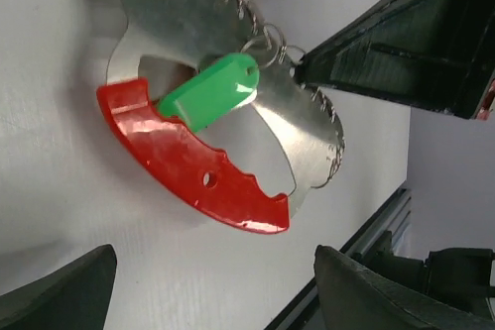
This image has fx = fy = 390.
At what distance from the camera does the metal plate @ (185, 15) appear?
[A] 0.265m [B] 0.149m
[B] 0.149m

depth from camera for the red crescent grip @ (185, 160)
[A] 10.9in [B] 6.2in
[B] 6.2in

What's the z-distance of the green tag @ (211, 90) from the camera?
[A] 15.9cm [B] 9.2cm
[A] 15.9cm

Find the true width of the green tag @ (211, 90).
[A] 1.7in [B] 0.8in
[B] 0.8in

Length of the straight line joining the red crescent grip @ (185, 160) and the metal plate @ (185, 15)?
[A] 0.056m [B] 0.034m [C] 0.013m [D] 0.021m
[A] 0.056m

